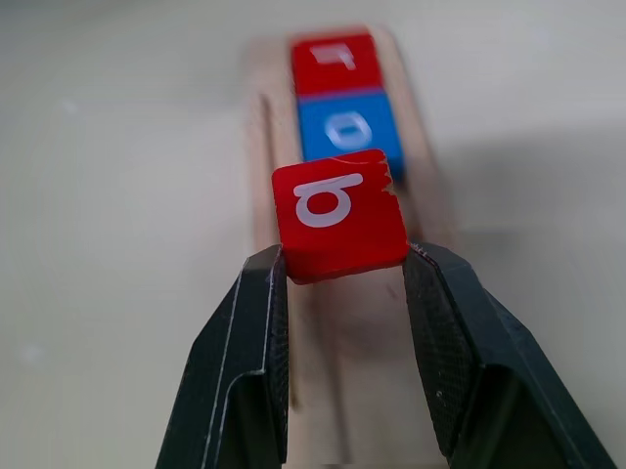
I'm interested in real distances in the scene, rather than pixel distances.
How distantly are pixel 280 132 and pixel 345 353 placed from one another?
0.079 metres

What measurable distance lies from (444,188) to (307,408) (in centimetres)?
8.0

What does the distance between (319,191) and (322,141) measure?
0.030 m

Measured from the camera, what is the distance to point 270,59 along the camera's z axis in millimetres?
153

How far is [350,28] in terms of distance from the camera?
0.516 ft

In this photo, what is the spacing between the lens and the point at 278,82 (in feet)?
0.484

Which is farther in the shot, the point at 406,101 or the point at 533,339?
the point at 406,101

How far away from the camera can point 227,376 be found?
5.9 cm

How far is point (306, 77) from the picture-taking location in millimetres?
140

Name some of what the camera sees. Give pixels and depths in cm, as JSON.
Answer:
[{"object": "wooden tray", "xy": [256, 147], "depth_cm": 13.7}]

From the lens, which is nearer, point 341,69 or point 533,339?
point 533,339

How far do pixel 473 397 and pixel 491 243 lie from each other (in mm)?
69

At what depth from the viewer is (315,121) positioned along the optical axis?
132mm

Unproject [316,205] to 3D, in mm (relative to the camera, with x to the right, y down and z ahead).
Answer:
(2, -8, 104)

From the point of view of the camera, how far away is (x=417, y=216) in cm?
12.3

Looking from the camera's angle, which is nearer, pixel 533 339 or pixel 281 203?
pixel 533 339

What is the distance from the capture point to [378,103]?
0.133 metres

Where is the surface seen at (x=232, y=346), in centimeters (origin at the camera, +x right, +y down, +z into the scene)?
(-1.2, 1.9, 6.4)
